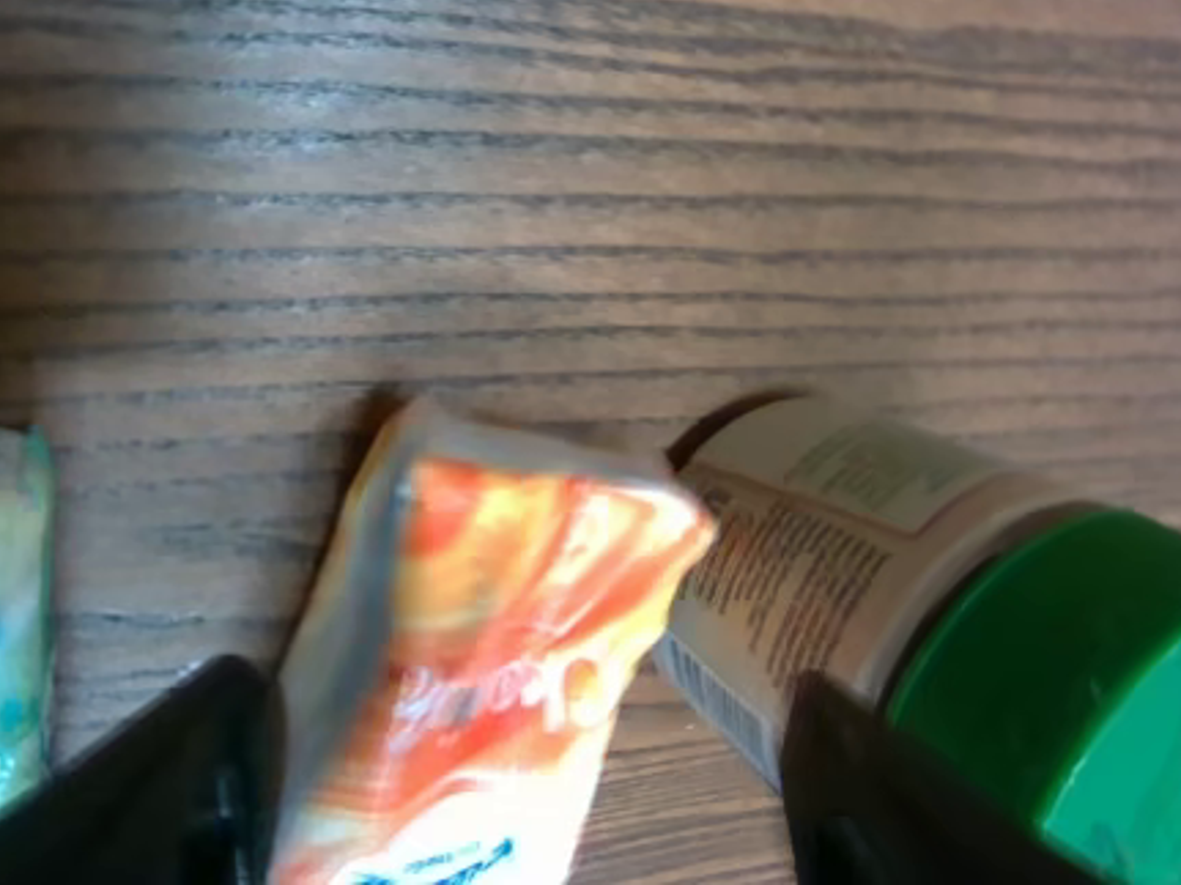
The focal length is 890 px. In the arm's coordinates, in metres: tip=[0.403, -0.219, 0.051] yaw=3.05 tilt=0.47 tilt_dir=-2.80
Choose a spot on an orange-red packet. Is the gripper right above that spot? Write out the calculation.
Orange-red packet: at (516, 543)
Going straight down, the gripper lands at: (429, 594)
Error right in the picture ≈ 0.013 m
Error up in the picture ≈ 0.004 m
Picture right, in the arm's axes = (cos(yaw), sin(yaw)) = (cos(3.05), sin(3.05)) = (-0.996, 0.091)
Picture up, in the arm's axes = (-sin(yaw), cos(yaw)) = (-0.091, -0.996)
Move = error right × picture right + error up × picture up = 0.013 × (-0.996, 0.091) + 0.004 × (-0.091, -0.996) = (-0.013, -0.003) m
Target = tip + move = (0.403, -0.219) + (-0.013, -0.003) = (0.390, -0.222) m
Length of the move = √((-0.013)² + (-0.003)²) = 0.013 m
Lined up (within 0.02 m)? 0.013 < 0.02, so yes
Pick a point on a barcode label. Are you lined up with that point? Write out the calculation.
Barcode label: at (705, 691)
Going straight down, the gripper lands at: (429, 594)
Error right in the picture ≈ 0.048 m
Error up in the picture ≈ -0.030 m
Picture right, in the arm's axes = (cos(yaw), sin(yaw)) = (cos(3.05), sin(3.05)) = (-0.996, 0.091)
Picture up, in the arm's axes = (-sin(yaw), cos(yaw)) = (-0.091, -0.996)
Move = error right × picture right + error up × picture up = 0.048 × (-0.996, 0.091) + (-0.030) × (-0.091, -0.996) = (-0.045, 0.034) m
Target = tip + move = (0.403, -0.219) + (-0.045, 0.034) = (0.358, -0.185) m
Length of the move = √((-0.045)² + 0.034²) = 0.056 m
Lined up (within 0.02 m)? 0.056 ≥ 0.02, so no
